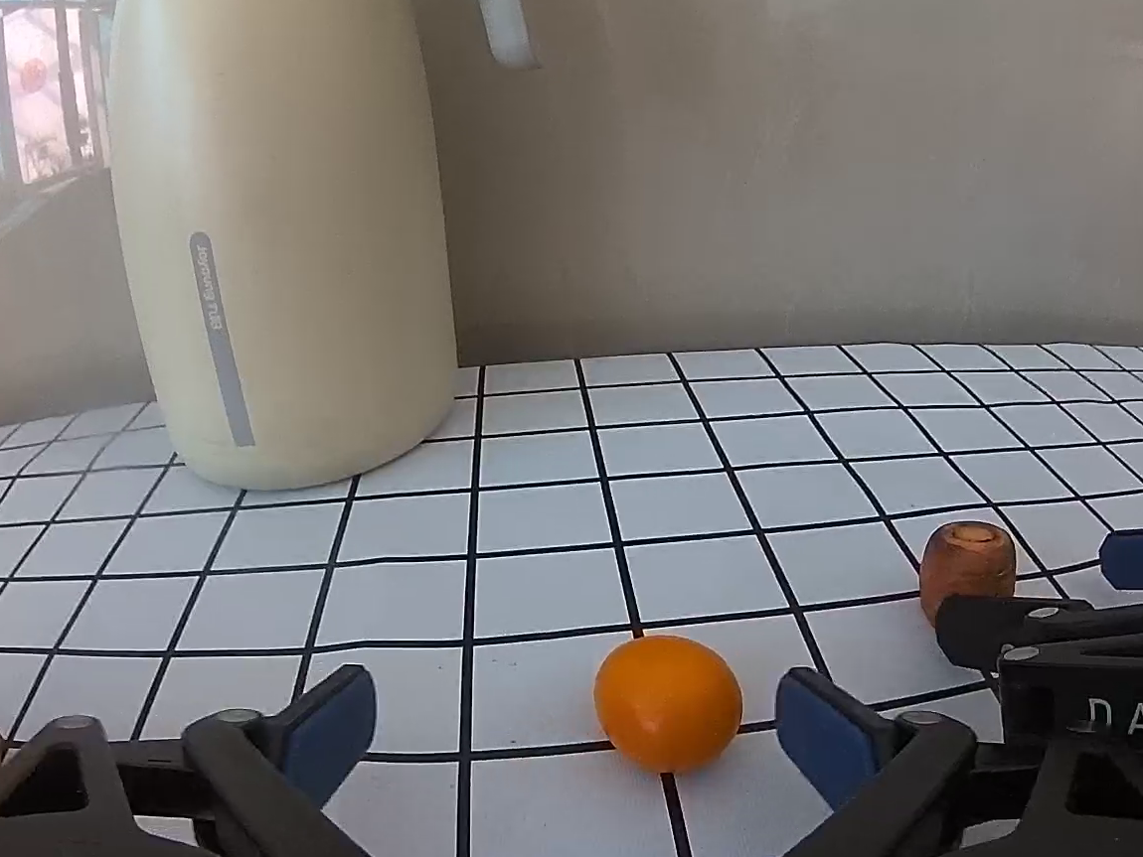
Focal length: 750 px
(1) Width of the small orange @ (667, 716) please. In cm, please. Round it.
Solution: 3 centimeters
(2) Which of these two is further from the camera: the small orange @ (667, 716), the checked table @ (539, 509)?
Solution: The checked table
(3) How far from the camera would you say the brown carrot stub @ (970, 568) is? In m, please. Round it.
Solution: 0.18 meters
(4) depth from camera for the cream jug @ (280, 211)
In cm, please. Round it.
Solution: 22 centimeters
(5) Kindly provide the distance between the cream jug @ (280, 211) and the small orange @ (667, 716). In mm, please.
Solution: 195 millimeters
